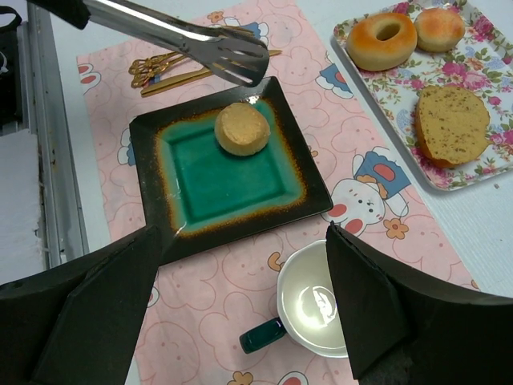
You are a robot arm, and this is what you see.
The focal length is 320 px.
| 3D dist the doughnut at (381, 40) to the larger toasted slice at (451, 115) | 14.9 cm. |
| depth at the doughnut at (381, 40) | 43.6 cm. |
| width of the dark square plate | 20.4 cm. |
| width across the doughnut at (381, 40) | 9.1 cm. |
